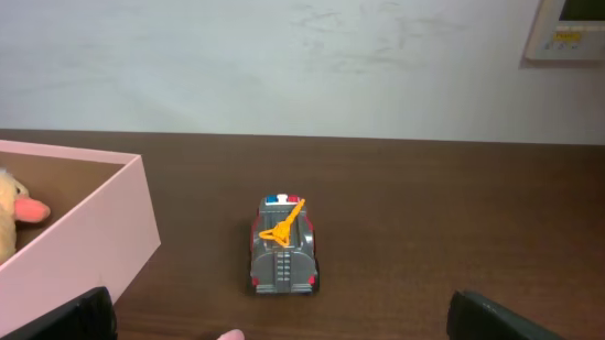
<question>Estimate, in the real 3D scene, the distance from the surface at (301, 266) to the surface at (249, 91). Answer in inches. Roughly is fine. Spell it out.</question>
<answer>fifteen inches</answer>
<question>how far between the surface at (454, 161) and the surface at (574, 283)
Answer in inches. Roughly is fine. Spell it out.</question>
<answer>ten inches</answer>
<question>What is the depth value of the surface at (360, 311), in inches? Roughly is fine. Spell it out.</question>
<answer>twelve inches</answer>
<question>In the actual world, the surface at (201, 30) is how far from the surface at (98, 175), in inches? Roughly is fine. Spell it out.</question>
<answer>twelve inches</answer>
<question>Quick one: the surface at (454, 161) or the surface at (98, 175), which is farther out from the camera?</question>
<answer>the surface at (454, 161)</answer>
